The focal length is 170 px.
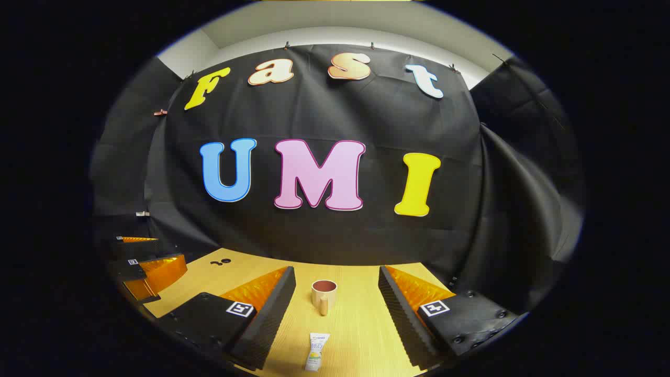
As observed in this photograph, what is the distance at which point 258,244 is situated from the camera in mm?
740

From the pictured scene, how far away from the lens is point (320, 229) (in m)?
0.691

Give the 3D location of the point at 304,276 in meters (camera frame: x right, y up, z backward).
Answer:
(-0.126, -0.390, -0.609)

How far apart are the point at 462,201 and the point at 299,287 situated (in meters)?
0.831

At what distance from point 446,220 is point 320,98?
0.835m

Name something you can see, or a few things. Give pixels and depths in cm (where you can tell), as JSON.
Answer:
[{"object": "cream cup", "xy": [323, 295], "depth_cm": 38.0}, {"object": "white toothpaste tube", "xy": [316, 352]}]

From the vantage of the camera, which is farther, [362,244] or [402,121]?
[362,244]

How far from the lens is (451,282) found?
616 mm

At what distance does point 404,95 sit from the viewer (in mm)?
583

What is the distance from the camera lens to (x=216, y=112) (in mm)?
572

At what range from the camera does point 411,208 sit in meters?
0.664

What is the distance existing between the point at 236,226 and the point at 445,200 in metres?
0.990

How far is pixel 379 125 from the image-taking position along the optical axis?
61.5 centimetres

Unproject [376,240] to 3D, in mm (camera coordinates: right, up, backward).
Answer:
(178, -235, -695)

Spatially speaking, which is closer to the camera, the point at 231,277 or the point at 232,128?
the point at 231,277

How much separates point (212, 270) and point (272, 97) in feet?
3.009

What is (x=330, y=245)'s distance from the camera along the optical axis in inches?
27.95
